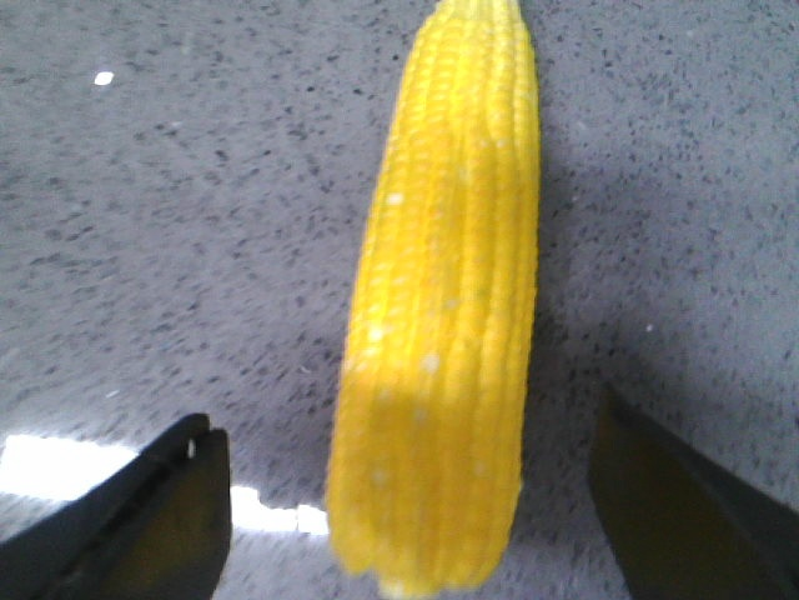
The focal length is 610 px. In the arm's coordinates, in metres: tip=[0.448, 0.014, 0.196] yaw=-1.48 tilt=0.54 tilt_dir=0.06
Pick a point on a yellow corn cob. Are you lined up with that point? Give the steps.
Yellow corn cob: at (426, 474)
Where the gripper would land: (407, 442)
Gap right in the picture ~ 0.004 m
Gap up in the picture ~ -0.007 m
Picture right, in the arm's axes = (cos(yaw), sin(yaw)) = (cos(-1.48), sin(-1.48)) = (0.091, -0.996)
Picture up, in the arm's axes = (-sin(yaw), cos(yaw)) = (0.996, 0.091)
Move = gap right * picture right + gap up * picture up = 0.004 * (0.091, -0.996) + (-0.007) * (0.996, 0.091) = (-0.007, -0.005) m
Target = tip + move = (0.448, 0.014) + (-0.007, -0.005) = (0.441, 0.009) m
Distance to move = sqrt((-0.007)**2 + (-0.005)**2) = 0.009 m
Lined up (within 0.02 m)? 0.009 < 0.02, so yes
